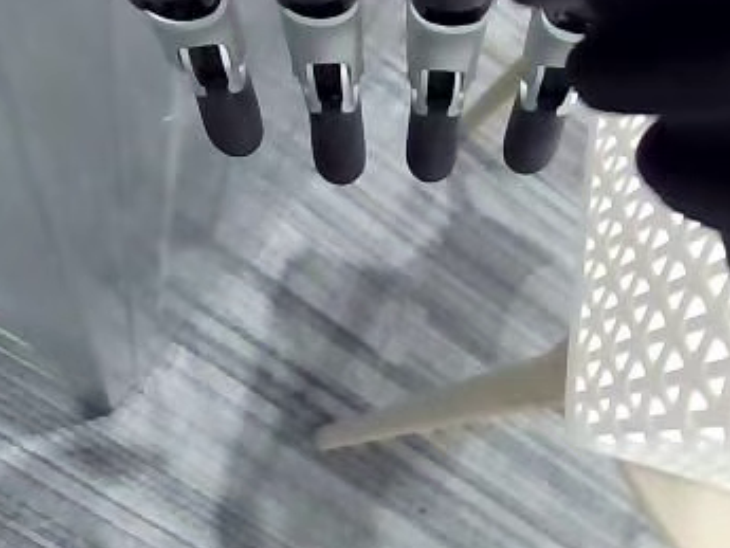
Question: Check whether the distance from the camera to point x=468, y=34 is below 300 mm. Reply YES or NO.
Answer: YES

Question: Would you say point x=343, y=151 or point x=485, y=515 is farther from the camera?
Answer: point x=485, y=515

Question: closest to cam between point x=106, y=477 and point x=722, y=87?
Answer: point x=722, y=87

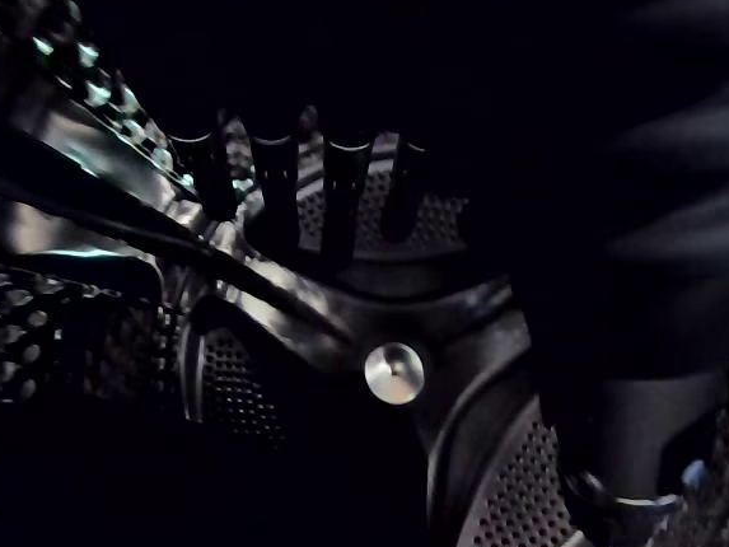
Question: Check whether the distance from the camera to point x=720, y=280 is below 20 mm. Reply YES or NO.
Answer: NO

Question: Would you say point x=708, y=140 or point x=584, y=471 is farther from the camera?
Answer: point x=584, y=471

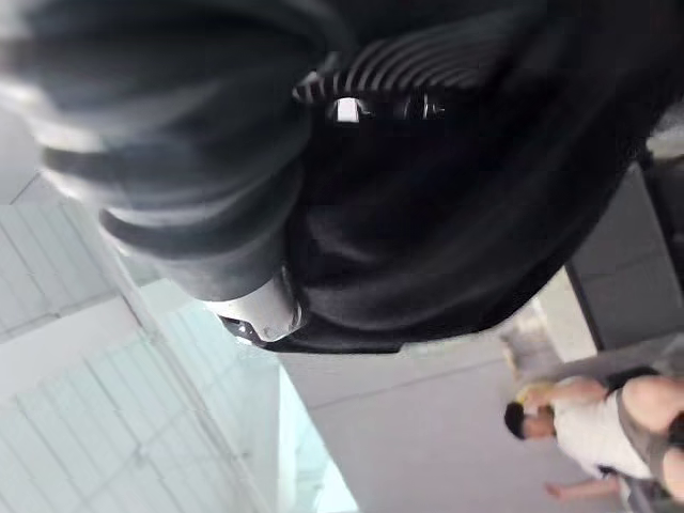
Question: Check whether the distance from the camera to point x=235, y=285 is below 200 mm. Reply YES or NO.
Answer: YES

Question: Would you say point x=247, y=120 or point x=466, y=211 is farther from the camera?
Answer: point x=466, y=211

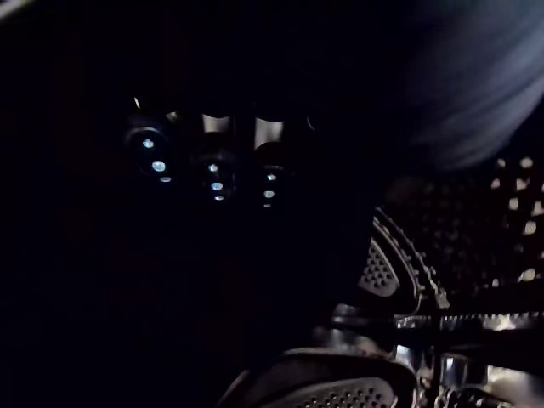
Question: Check whether the distance from the camera to point x=207, y=167 is below 41 mm. Reply YES or NO.
Answer: NO

Question: Would you say point x=510, y=73 or point x=424, y=19 is farther from the camera?
Answer: point x=510, y=73

